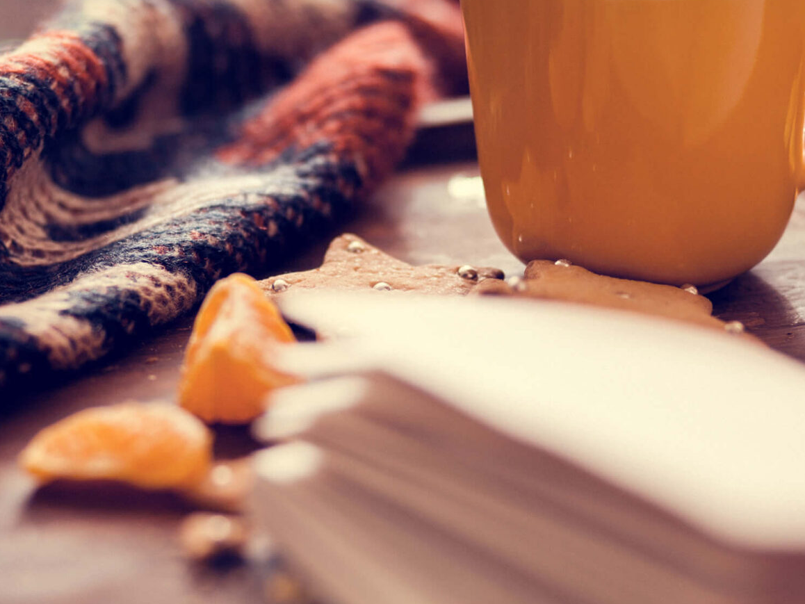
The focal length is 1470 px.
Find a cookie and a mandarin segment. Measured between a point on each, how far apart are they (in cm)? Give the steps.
Cookie: at (610, 292), depth ≈ 32.5 cm
Mandarin segment: at (123, 446), depth ≈ 28.5 cm
Gap in the image plane ≈ 10.4 cm
Depth gap = 32.5 - 28.5 = 4.0 cm
Straight-line distance = √(gap in the image plane² + depth gap²) = √(10.4² + 4.0²) = 11.1 cm
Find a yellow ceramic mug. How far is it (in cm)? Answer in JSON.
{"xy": [657, 82], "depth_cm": 31.2}
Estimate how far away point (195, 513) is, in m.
0.285
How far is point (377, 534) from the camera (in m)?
0.257
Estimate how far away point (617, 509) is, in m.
0.240
